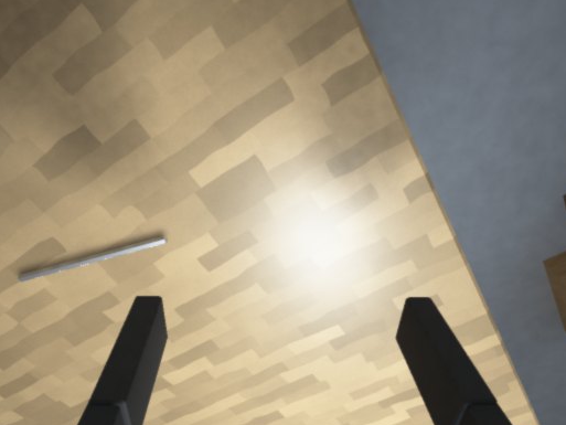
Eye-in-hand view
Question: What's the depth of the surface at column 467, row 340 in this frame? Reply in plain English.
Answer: Looks like 205 millimeters.

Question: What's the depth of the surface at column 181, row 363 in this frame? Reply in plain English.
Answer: Looks like 202 millimeters.

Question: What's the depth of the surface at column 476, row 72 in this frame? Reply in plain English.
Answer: Looks like 1036 millimeters.

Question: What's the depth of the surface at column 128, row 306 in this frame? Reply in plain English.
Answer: Looks like 180 millimeters.

